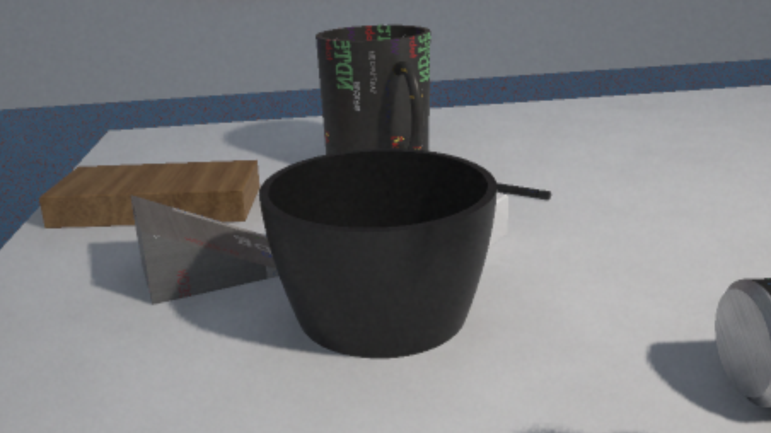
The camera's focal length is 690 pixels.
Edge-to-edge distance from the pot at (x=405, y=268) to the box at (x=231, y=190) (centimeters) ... 10.9 cm
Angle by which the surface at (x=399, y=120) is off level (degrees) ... 89 deg
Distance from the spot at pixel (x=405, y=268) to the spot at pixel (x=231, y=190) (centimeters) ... 22.8 cm
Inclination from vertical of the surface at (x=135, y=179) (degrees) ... 90 deg
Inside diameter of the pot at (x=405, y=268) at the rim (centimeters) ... 11.4 cm
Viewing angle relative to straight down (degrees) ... 67 deg
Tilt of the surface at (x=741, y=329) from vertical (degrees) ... 0 deg
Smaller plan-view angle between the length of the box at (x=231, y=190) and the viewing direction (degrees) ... 90 deg
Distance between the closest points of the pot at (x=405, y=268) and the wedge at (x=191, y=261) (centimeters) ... 2.5 cm
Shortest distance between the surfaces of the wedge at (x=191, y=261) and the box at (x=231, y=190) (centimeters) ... 3.0 cm
